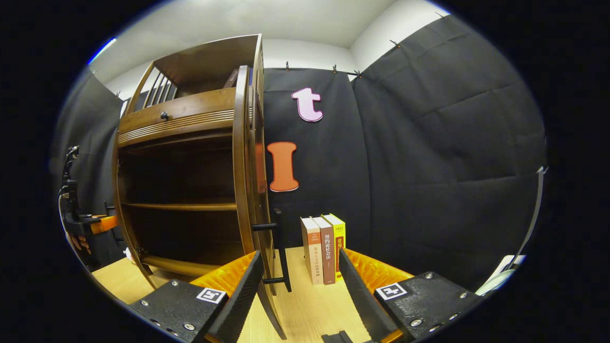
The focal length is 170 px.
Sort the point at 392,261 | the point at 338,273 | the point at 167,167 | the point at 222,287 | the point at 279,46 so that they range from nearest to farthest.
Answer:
the point at 222,287
the point at 338,273
the point at 167,167
the point at 392,261
the point at 279,46

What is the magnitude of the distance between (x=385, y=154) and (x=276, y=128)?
69.2 cm

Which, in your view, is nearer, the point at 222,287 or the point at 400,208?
the point at 222,287

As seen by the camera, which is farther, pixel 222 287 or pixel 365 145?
pixel 365 145

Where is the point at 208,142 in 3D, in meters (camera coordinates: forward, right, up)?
(0.504, -0.333, 0.114)

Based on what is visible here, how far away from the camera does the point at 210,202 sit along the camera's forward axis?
48.1 cm

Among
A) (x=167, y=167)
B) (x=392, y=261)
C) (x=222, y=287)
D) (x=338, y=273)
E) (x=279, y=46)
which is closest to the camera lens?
(x=222, y=287)

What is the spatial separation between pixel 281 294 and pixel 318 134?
98.7 centimetres

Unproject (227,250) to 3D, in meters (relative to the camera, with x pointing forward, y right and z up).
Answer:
(0.672, -0.375, -0.436)

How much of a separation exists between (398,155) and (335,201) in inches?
19.42

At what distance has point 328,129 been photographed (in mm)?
1057

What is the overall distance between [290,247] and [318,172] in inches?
22.12

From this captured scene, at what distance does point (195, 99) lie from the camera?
1.339ft

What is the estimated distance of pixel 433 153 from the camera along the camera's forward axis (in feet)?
2.099

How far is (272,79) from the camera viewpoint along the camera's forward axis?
1019 mm

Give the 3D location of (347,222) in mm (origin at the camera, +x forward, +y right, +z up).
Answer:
(1016, 278, -370)

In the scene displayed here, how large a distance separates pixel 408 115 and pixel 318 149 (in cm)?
59.8

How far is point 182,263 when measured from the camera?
1.315 feet

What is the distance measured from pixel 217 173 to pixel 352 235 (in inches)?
36.33

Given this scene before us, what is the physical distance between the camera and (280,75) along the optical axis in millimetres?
1038

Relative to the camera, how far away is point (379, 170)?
98.7cm

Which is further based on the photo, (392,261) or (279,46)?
(279,46)

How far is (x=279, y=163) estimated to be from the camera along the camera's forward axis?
991 mm
